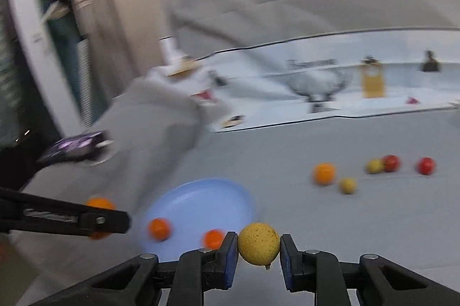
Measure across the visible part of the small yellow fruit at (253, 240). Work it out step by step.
Actual size ≈ 2.3 cm
Opposite edges: (240, 232), (277, 255)
Size in the image = √((277 - 240)² + (255 - 232)²) = 44 px
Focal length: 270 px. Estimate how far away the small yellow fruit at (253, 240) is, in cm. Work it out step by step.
Depth = focal length · actual size / size in the image = 270 · 2.3 / 44 = 14.1 cm
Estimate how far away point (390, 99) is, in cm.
60.6
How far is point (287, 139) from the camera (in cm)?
58.5
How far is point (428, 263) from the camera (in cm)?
28.2
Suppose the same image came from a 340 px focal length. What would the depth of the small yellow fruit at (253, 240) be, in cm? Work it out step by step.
Depth = focal length · actual size / size in the image = 340 · 2.3 / 44 = 17.8 cm
